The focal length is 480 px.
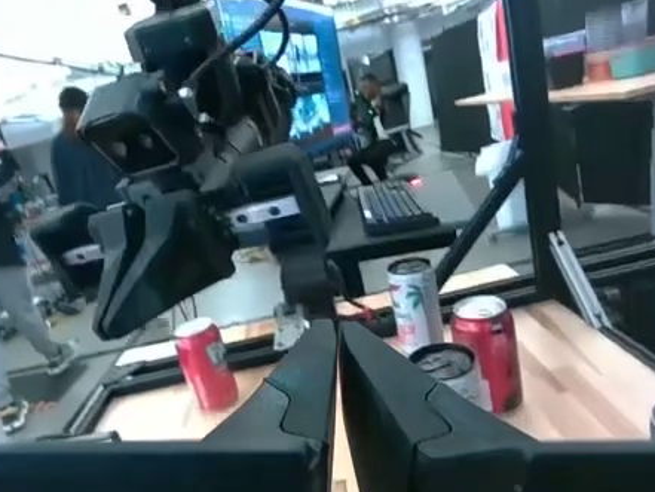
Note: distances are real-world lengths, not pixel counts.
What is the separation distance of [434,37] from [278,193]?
525.9 cm

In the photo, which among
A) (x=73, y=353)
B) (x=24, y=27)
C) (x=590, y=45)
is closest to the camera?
(x=590, y=45)

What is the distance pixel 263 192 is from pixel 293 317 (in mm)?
622

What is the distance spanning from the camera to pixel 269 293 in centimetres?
339.2

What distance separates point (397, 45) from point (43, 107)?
3.657m

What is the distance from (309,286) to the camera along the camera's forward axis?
726 mm

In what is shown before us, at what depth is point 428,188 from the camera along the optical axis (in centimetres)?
135.5

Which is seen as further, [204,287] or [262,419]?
[204,287]

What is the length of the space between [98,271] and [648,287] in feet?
2.577

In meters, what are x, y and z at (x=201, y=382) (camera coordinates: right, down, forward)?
(-0.174, 0.188, 0.646)

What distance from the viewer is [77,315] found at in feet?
12.675

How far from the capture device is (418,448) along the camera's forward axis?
0.057m

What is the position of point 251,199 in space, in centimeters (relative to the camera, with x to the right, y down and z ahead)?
(-4.1, -2.5, 25.8)

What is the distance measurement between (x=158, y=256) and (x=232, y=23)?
87.4cm

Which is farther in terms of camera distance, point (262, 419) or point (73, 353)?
point (73, 353)

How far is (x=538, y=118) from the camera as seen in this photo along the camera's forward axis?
0.684m

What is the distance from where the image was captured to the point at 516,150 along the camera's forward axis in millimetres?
702

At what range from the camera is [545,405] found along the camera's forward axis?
0.540 metres

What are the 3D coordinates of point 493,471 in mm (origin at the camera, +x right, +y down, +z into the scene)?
(14, 19, 41)

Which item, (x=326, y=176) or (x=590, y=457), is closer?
(x=590, y=457)

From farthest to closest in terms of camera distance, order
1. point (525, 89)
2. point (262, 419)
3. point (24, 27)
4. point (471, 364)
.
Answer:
1. point (24, 27)
2. point (525, 89)
3. point (471, 364)
4. point (262, 419)

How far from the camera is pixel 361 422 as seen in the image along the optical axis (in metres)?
0.082

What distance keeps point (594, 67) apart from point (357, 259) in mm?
2047
